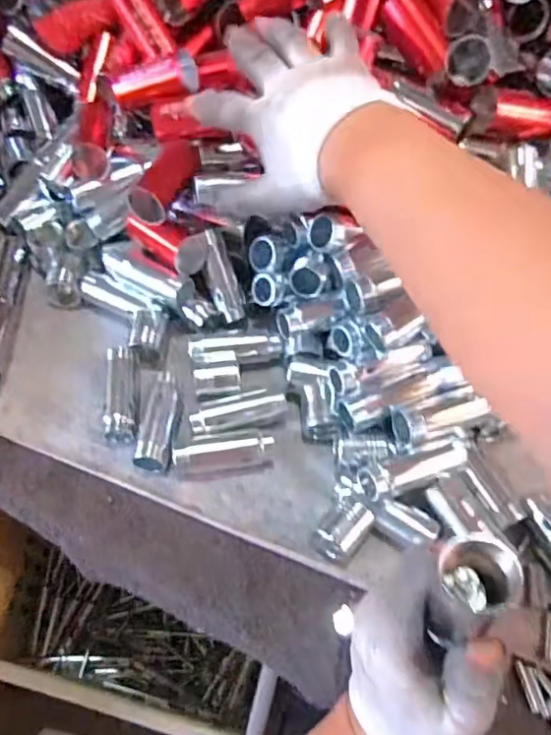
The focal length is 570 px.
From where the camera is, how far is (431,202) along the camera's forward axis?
0.32 metres

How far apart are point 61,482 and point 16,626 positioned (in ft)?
1.32

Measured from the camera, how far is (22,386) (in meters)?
0.41

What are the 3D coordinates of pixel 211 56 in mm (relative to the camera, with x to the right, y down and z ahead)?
(-56, -252, 508)

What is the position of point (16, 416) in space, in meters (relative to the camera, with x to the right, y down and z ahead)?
(-0.191, 0.037, 0.401)

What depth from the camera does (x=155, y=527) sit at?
36.2cm

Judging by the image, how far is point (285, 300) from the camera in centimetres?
43.0

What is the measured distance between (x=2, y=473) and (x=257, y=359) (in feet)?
0.66

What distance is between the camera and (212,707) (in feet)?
2.24

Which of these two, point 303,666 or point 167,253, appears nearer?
point 303,666

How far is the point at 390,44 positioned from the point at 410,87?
0.136 feet

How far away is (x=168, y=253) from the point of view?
1.428 ft

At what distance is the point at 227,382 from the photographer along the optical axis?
0.41 metres

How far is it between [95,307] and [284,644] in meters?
0.29

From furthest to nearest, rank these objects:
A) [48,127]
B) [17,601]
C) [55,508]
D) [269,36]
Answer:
[17,601], [48,127], [269,36], [55,508]

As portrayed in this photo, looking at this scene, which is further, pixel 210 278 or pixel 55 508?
pixel 210 278

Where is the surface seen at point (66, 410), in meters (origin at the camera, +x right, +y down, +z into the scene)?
(-0.156, 0.033, 0.410)

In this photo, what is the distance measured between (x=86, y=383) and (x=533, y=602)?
343 millimetres

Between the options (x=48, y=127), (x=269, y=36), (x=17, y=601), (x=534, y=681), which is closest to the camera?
(x=534, y=681)

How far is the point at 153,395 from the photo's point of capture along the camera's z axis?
0.40 meters

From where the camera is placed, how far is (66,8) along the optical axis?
497 mm

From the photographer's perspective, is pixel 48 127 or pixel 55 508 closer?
pixel 55 508

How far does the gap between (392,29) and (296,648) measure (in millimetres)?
447
